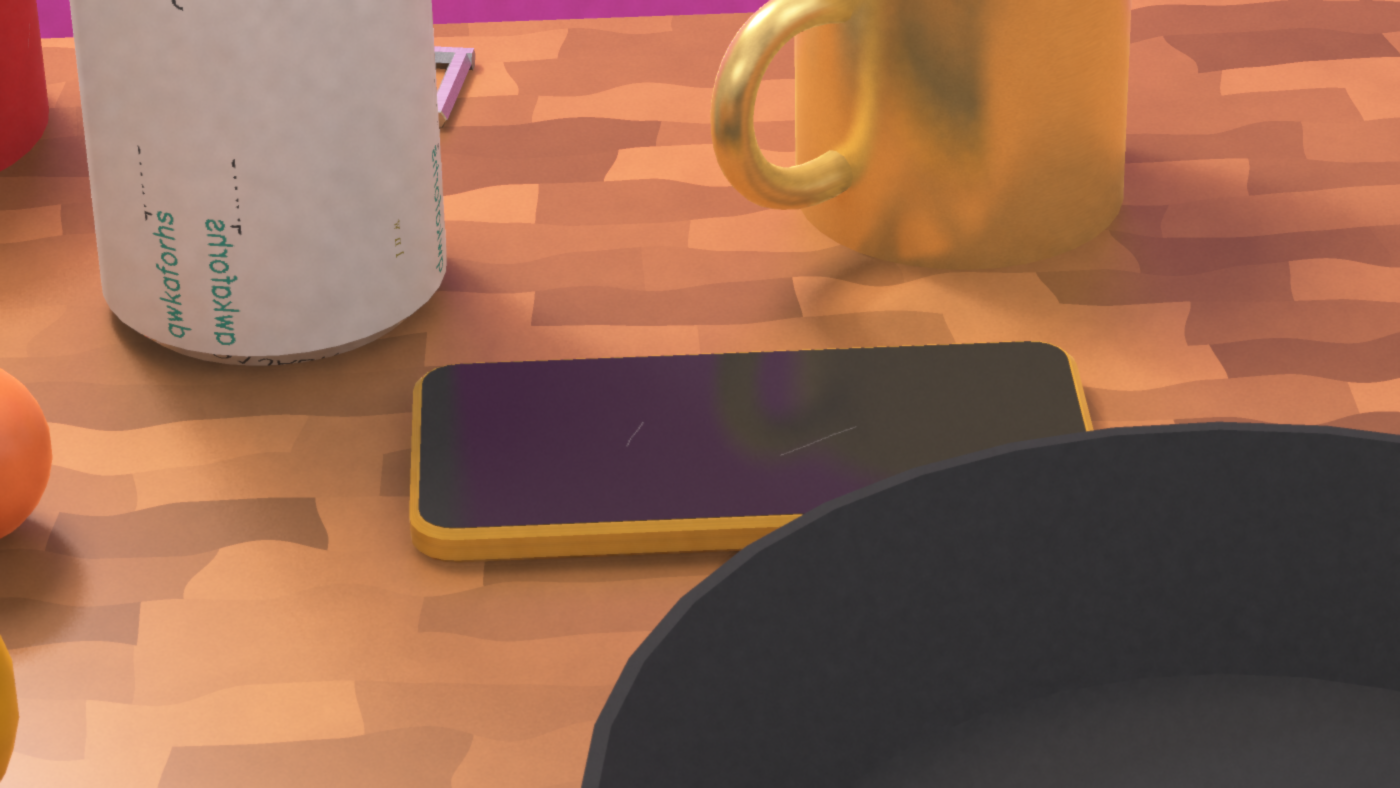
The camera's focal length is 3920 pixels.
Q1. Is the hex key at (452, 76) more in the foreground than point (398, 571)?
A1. no

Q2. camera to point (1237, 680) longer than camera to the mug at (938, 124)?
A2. no

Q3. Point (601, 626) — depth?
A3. 788 mm

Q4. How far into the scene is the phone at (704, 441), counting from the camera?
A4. 832 mm

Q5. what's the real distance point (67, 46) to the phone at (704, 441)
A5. 271 mm

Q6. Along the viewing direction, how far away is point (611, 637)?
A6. 784 mm

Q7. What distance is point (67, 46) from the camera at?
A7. 1021 mm

